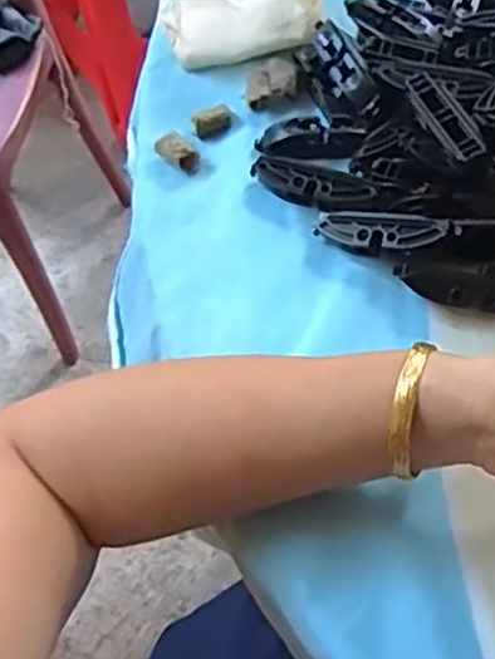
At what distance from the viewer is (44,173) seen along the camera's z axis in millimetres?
1839

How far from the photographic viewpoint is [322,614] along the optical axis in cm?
31.8

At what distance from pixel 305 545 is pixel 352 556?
0.02 metres

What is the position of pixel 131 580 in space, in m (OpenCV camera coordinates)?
(-0.166, 0.381, 1.186)

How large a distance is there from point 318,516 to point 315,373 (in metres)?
0.07

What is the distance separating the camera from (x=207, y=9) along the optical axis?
0.48m

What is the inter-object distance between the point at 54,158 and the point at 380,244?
5.152 ft

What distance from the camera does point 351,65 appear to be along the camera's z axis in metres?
0.45

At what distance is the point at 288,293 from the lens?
40.1 cm

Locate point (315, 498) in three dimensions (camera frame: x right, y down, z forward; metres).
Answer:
(0.032, 0.076, 0.336)

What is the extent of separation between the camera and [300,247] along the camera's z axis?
1.368 feet

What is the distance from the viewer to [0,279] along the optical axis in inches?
63.37

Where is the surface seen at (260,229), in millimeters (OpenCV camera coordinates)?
(10, -55, 426)

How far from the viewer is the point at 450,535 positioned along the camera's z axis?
32.0 centimetres

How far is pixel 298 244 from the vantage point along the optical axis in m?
0.42

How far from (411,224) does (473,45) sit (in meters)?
0.12

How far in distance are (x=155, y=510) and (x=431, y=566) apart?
119 mm
